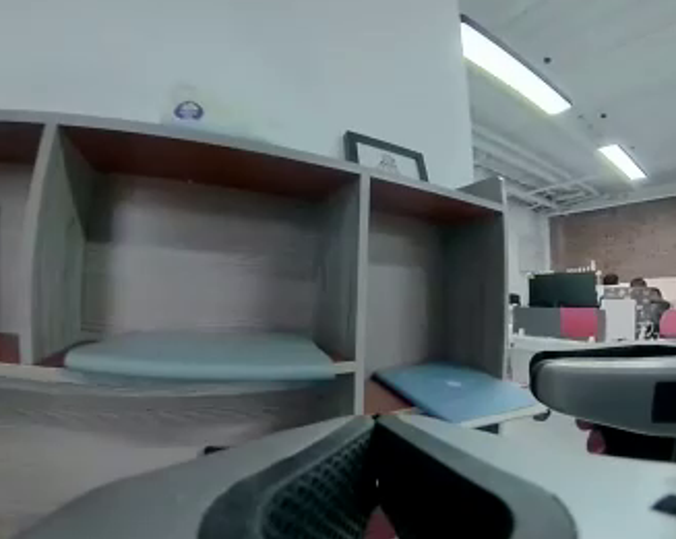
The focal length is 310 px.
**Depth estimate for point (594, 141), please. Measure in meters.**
Roughly 2.530 meters from the viewpoint.

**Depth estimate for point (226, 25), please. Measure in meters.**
Roughly 0.393 meters from the viewpoint.

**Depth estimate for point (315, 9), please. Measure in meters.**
Roughly 0.456 meters from the viewpoint.

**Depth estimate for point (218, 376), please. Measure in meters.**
Roughly 0.234 meters from the viewpoint.

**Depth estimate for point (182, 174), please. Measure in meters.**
Roughly 0.350 meters from the viewpoint.

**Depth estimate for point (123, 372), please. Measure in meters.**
Roughly 0.212 meters from the viewpoint.

